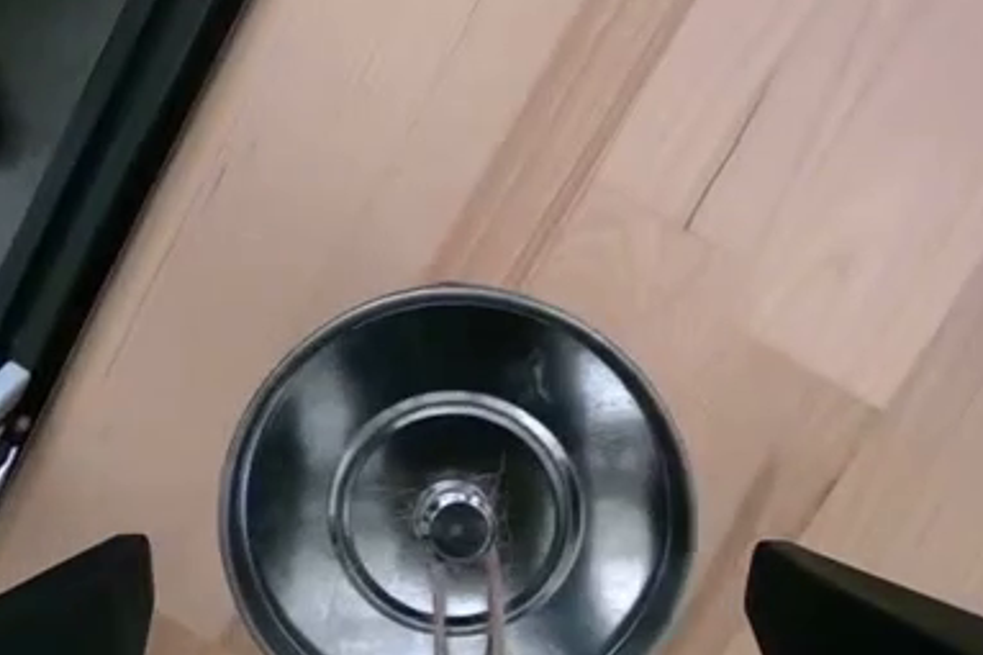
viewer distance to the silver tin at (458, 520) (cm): 13
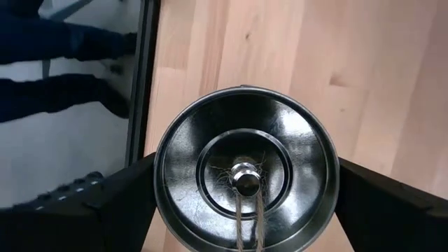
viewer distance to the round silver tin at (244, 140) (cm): 9
